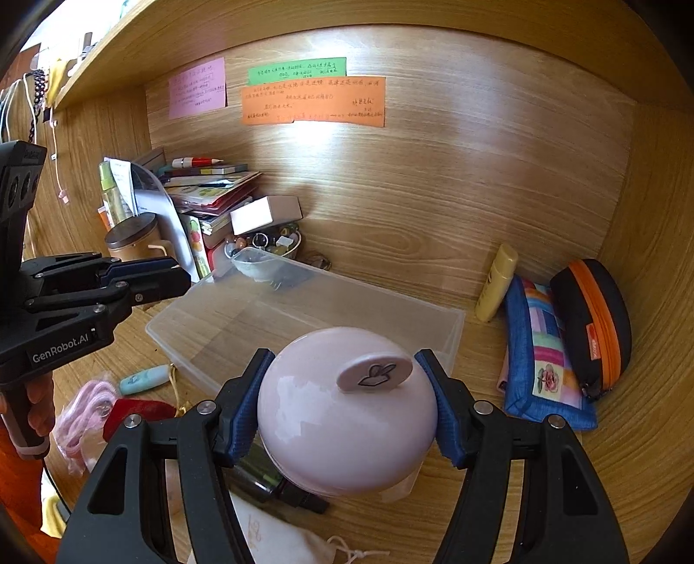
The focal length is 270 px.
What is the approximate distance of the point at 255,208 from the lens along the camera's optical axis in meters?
0.318

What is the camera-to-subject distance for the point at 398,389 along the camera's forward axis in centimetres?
7.9

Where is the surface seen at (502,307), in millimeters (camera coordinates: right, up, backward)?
(234, -27, -342)

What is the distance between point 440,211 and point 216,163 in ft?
1.094

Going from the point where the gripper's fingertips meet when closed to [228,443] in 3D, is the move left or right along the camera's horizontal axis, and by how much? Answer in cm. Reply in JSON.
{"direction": "left", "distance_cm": 3.4}

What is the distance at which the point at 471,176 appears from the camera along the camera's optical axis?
0.882ft

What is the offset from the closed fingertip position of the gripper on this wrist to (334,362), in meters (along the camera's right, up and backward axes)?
(-0.004, 0.013, 0.048)

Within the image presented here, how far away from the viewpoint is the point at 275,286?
1.104 ft

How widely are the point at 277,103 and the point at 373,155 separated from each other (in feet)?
0.496

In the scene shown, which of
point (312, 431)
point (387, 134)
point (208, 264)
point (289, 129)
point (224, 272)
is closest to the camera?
point (312, 431)

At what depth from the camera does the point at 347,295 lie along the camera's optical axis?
0.274 m

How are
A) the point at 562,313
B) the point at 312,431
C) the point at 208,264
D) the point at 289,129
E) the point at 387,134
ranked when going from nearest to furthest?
the point at 312,431 < the point at 562,313 < the point at 387,134 < the point at 289,129 < the point at 208,264

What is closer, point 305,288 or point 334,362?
point 334,362

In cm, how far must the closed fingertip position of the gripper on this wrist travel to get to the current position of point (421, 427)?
6.1

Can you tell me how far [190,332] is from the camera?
0.981ft

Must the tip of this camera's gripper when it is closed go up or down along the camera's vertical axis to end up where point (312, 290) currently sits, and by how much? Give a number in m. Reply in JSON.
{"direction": "up", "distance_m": 0.034}

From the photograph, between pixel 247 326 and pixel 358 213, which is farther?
pixel 358 213

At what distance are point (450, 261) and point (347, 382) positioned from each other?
1.025ft

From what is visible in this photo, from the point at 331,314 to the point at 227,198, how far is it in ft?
0.677

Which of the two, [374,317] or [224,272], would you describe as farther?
[224,272]

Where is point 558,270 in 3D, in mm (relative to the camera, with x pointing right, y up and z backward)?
(294, 24, -277)

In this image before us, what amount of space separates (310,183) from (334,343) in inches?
12.32

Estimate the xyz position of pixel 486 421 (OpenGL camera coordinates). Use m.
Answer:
(0.043, -0.040, -0.065)

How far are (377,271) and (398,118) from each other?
0.217 m

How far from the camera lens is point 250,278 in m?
0.381

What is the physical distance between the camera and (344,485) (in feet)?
0.210

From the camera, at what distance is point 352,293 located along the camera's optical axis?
0.879 ft
